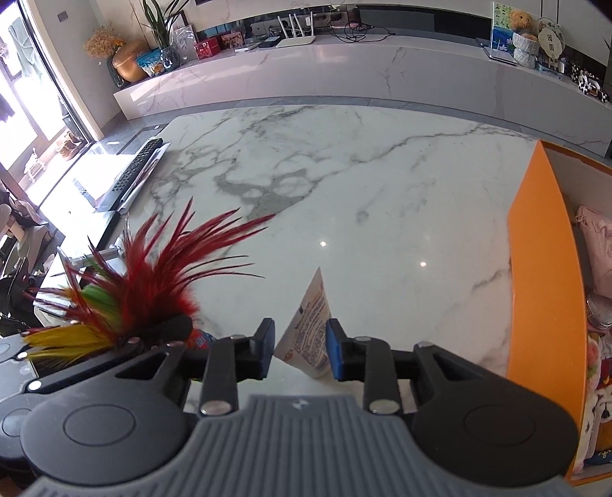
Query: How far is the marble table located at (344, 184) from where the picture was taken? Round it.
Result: 0.4 m.
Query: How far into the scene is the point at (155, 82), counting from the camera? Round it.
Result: 1.6 m.
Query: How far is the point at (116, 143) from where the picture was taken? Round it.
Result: 1.8 m.
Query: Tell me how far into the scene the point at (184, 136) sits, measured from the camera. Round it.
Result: 0.6 m.
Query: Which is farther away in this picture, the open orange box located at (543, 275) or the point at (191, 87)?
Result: The point at (191, 87).
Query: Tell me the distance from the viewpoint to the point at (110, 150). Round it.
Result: 1.7 m.
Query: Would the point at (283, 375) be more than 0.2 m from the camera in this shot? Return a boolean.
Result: True
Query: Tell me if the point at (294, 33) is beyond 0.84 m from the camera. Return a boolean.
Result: True
